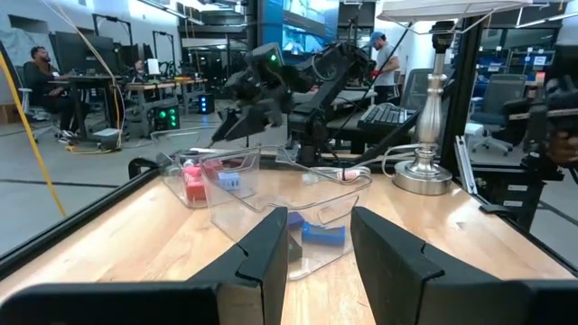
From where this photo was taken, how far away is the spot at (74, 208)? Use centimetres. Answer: The depth is 235 centimetres.
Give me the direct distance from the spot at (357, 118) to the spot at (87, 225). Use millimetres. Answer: Around 981 millimetres.
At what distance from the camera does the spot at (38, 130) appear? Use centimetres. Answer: Around 439 centimetres.
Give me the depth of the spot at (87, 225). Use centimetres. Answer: 48 centimetres from the camera.
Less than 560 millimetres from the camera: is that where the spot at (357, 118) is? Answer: No.
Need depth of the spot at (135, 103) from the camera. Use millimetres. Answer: Somewhere near 4535 millimetres.
